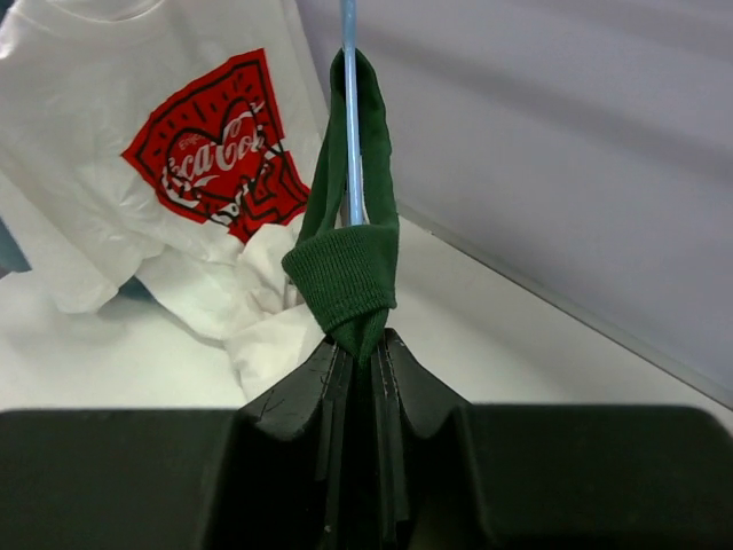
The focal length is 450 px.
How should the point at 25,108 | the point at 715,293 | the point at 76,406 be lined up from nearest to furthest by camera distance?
the point at 25,108
the point at 715,293
the point at 76,406

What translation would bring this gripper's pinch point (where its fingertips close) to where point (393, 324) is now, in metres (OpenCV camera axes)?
(0.043, 0.052, 0.487)

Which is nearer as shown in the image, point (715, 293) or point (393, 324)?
point (715, 293)

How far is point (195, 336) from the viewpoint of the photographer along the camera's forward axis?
2.072ft

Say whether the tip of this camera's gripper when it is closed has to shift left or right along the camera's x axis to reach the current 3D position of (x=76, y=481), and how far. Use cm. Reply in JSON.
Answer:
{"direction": "left", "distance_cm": 2.0}

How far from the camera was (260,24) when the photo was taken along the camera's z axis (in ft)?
1.92

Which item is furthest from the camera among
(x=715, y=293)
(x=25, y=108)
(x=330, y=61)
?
(x=330, y=61)

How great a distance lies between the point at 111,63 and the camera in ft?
1.56

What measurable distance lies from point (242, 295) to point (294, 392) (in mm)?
544

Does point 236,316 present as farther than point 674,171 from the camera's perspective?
Yes

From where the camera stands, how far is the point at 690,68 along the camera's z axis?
0.38m

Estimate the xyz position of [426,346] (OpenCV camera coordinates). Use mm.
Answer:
(88, 100, 616)

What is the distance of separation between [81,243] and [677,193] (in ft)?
2.15

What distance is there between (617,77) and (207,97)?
47.4cm

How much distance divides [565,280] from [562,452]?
0.67 metres

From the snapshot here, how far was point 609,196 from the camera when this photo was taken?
505mm

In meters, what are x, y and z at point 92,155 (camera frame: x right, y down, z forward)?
(-0.301, -0.132, 0.498)

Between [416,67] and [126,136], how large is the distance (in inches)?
14.12

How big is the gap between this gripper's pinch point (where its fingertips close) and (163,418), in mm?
117

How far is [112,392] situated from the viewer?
58.8 cm

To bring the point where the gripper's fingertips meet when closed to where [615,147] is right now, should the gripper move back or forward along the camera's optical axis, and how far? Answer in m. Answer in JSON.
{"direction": "forward", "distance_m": 0.313}

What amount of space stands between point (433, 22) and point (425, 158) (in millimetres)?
194

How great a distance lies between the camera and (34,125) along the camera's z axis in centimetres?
44.7

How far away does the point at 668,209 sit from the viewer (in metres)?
0.47

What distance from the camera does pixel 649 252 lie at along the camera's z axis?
51.8 centimetres

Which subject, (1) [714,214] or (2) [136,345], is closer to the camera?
(1) [714,214]

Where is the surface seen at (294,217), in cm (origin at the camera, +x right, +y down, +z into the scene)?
(-10.3, -8.5, 68.9)
